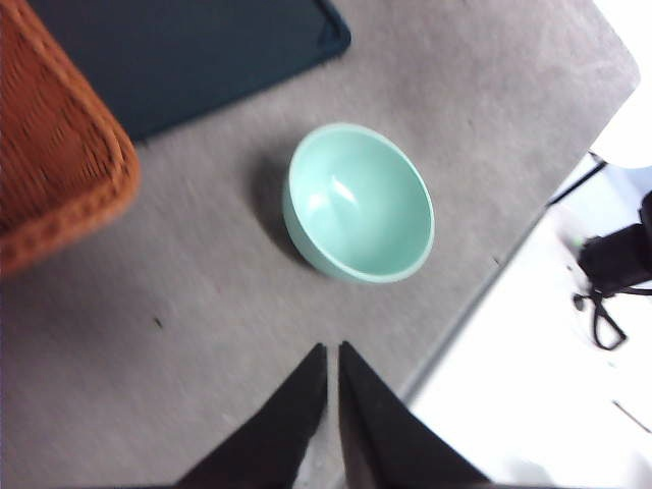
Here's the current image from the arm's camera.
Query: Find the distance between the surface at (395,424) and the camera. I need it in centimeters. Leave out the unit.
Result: 8.2
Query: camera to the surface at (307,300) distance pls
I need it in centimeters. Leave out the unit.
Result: 34.4
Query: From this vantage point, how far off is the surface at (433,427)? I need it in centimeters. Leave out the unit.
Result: 35.7
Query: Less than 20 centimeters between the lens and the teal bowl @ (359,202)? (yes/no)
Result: no
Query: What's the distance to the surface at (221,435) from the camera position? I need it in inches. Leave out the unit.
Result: 11.2
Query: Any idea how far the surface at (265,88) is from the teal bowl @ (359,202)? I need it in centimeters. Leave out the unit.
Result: 12.5
